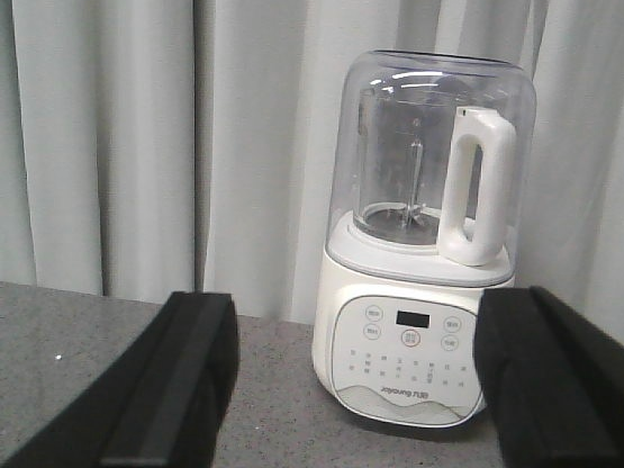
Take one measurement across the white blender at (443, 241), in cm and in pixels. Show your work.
Real size ≈ 19.7 cm
Endpoints: (328, 227), (515, 250)
Apparent size = √((515 − 328)² + (250 − 227)²) = 188 px
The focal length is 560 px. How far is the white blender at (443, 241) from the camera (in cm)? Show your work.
Distance = focal length × real size / apparent size = 560 × 19.7 / 188 = 58.7 cm
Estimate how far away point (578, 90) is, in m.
0.65
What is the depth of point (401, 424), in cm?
57.6
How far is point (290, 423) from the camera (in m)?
0.57
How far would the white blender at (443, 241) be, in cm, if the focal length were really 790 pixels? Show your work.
Distance = focal length × real size / apparent size = 790 × 19.7 / 188 = 82.8 cm
